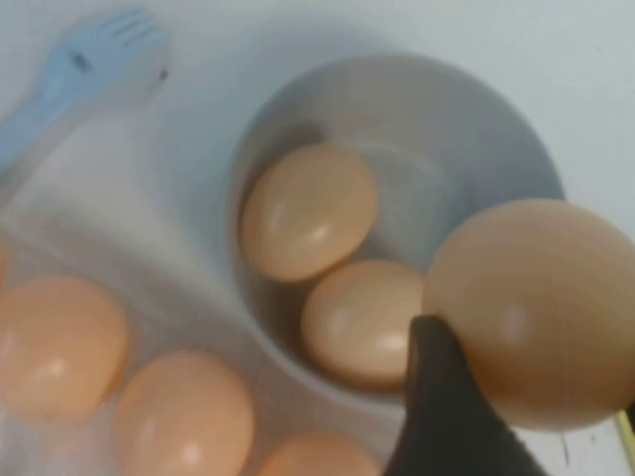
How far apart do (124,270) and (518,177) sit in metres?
0.154

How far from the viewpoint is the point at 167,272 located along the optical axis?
9.41 inches

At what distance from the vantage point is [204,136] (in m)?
0.258

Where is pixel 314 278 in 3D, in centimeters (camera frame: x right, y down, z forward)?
(-0.1, 1.6, 23.2)

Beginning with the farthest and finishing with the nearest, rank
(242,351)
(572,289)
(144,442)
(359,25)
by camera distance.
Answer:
(359,25) > (242,351) > (144,442) > (572,289)

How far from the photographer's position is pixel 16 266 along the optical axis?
0.756ft

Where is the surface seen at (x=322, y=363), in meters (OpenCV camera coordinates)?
(0.002, 0.043, 0.207)

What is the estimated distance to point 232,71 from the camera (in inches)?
10.57

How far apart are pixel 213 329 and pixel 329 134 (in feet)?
0.295

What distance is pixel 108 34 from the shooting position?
26.2 cm

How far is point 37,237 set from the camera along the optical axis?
23.6cm

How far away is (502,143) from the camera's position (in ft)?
0.772

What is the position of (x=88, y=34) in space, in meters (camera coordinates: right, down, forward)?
(-0.097, -0.086, 0.261)

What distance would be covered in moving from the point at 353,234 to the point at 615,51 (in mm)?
177

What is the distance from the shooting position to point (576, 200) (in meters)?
0.277

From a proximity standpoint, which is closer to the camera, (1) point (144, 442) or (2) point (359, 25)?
(1) point (144, 442)

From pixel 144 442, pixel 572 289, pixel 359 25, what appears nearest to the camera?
pixel 572 289

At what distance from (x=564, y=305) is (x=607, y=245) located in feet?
0.051

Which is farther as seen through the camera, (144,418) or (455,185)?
(455,185)

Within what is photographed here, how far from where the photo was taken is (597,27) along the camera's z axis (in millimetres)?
304

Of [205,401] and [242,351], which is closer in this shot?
[205,401]

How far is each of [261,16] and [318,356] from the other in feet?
0.523

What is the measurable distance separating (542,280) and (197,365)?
0.408 ft
